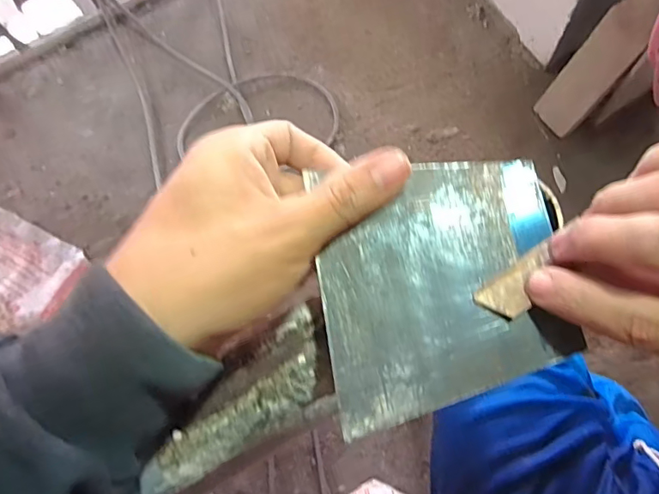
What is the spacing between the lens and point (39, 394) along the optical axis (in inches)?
6.36

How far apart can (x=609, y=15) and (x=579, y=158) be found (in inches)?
17.04

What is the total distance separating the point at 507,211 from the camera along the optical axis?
0.672ft

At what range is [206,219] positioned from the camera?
0.594 feet

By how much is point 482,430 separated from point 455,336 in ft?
1.083

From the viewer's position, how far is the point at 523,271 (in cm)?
19.7

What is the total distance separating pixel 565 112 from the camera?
4.451 feet

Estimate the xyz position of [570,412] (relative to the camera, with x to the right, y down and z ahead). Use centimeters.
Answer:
(23.8, 16.2, 48.0)

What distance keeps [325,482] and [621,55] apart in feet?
4.257

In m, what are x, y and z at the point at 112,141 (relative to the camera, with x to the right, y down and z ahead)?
(-0.636, -0.325, 1.637)

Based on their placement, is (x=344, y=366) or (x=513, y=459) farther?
(x=513, y=459)

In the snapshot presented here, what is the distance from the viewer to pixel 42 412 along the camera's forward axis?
160 mm

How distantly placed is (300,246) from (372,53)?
153.6cm

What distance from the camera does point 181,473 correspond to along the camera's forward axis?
0.744 feet

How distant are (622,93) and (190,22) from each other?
53.07 inches

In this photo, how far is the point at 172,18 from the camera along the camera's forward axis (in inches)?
66.33

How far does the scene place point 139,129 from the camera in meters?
1.650

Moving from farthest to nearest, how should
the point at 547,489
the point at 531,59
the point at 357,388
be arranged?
the point at 531,59
the point at 547,489
the point at 357,388

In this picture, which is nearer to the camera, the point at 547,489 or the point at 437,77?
the point at 547,489

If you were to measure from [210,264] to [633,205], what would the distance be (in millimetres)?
143

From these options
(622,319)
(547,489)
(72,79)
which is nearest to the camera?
(622,319)

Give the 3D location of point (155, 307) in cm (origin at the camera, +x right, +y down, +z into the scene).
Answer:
(-5.2, 1.8, 17.0)

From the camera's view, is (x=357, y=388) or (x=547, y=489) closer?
(x=357, y=388)
